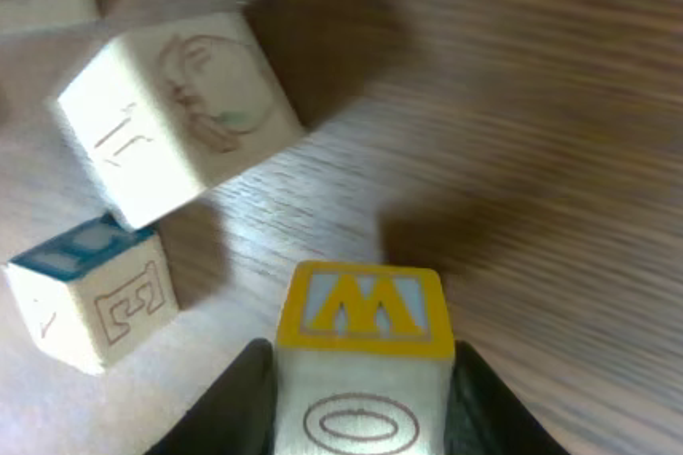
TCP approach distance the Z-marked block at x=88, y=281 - 4 cm
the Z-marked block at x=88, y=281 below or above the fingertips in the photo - above
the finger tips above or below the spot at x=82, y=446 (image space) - above
